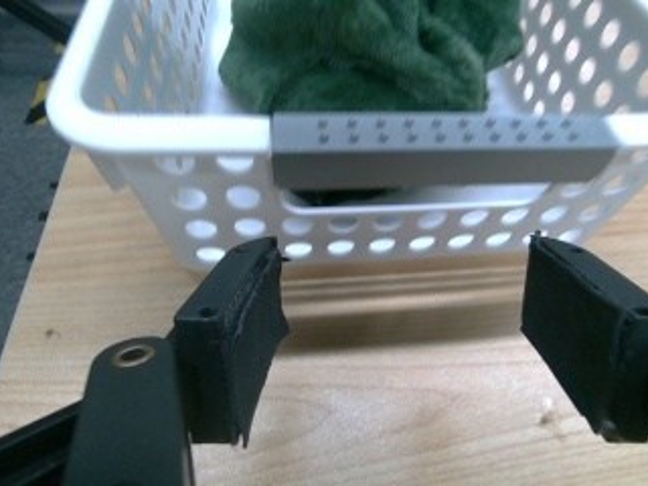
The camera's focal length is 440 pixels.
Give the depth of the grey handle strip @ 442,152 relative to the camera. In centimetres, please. 9.4 centimetres
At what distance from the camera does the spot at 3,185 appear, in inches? 37.3 inches
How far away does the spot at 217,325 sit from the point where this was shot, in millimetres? 68 millimetres
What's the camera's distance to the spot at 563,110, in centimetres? 17.6 centimetres
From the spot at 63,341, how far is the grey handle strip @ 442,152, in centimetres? 13.1 centimetres
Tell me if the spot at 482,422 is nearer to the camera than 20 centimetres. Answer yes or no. yes
